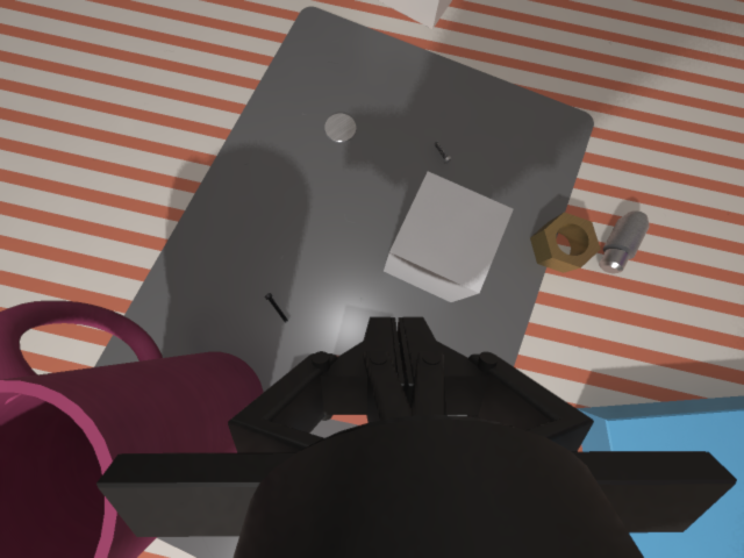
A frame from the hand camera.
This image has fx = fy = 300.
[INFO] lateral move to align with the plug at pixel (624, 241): 6.1 in to the right
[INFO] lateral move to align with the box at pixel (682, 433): 6.4 in to the right
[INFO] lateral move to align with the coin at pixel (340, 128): 1.1 in to the left
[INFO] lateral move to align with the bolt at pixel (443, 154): 1.7 in to the right
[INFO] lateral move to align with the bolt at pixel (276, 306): 2.7 in to the left
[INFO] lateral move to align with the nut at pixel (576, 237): 5.1 in to the right
